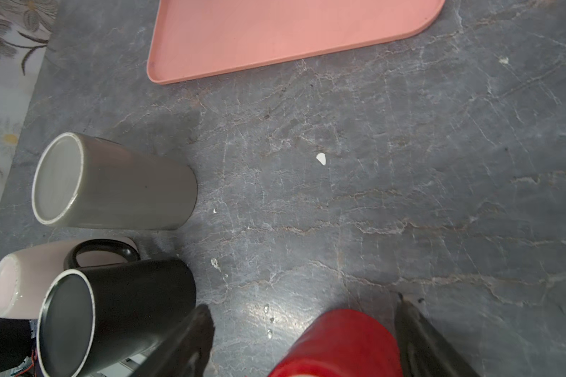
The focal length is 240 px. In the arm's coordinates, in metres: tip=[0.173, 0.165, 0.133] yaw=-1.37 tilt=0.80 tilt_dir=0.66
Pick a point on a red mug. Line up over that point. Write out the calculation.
Red mug: pixel (336, 353)
Where the gripper would land: (361, 276)
Error right in the image ≈ -0.003 m
Error up in the image ≈ -0.030 m
Image right, in the arm's axes = (cos(yaw), sin(yaw)) = (cos(-1.37), sin(-1.37)) = (0.199, -0.980)
Image up, in the arm's axes = (-sin(yaw), cos(yaw)) = (0.980, 0.199)
Move = error right × image right + error up × image up = -0.003 × (0.199, -0.980) + (-0.030) × (0.980, 0.199) = (-0.030, -0.003) m
Target = tip + move = (0.173, 0.165) + (-0.030, -0.003) = (0.143, 0.162) m
Distance to move = √((-0.030)² + (-0.003)²) = 0.030 m
Lined up to begin with (within 0.02 m)? 0.030 ≥ 0.02, so no
